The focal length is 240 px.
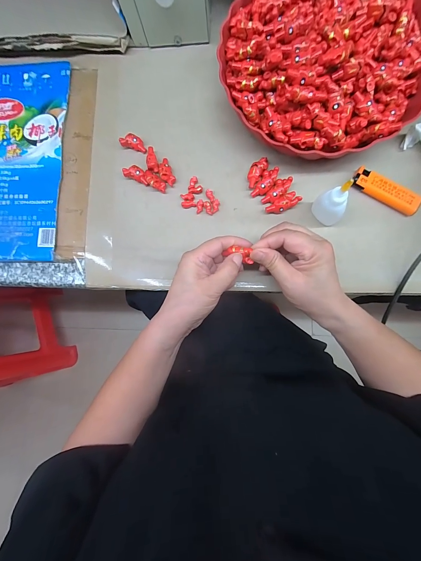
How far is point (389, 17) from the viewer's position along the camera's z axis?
0.839ft

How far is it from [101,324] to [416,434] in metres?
1.321

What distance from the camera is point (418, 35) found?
273mm

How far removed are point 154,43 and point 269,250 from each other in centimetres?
34.6

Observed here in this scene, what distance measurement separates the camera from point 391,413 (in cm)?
23.1

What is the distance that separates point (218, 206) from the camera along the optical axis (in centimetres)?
31.2

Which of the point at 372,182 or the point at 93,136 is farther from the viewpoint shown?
the point at 93,136

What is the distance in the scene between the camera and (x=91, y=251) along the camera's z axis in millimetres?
329

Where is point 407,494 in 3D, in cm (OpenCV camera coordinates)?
(12.4, 13.5, 15.4)

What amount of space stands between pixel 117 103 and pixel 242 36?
0.184 m

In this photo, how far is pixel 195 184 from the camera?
32.0cm

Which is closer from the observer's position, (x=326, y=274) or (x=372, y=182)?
(x=326, y=274)

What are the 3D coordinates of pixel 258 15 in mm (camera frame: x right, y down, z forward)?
(57, -311, 286)

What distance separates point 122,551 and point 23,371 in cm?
101.0

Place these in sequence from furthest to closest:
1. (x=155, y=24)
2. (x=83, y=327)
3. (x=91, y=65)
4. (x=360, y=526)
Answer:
(x=83, y=327) > (x=91, y=65) > (x=155, y=24) > (x=360, y=526)

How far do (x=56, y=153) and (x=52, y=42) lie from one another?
0.154m

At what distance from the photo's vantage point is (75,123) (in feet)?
1.141

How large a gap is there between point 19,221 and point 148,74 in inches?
10.87

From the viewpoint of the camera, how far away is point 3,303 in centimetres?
123.4

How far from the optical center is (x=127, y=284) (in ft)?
1.059

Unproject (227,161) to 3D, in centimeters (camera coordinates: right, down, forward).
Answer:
(2.2, -15.8, 32.4)

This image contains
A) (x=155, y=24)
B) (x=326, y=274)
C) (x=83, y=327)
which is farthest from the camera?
(x=83, y=327)

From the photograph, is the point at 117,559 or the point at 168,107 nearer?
the point at 117,559
